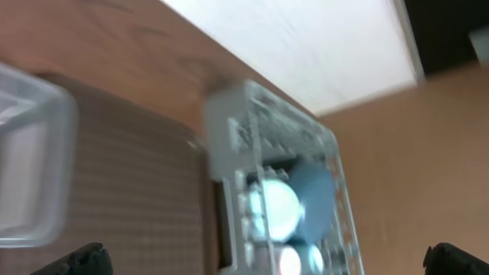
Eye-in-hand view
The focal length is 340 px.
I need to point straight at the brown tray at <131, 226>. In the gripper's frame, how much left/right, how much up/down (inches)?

6.8 in left; 8.2 in down.

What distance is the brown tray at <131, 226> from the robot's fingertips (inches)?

14.9 in.

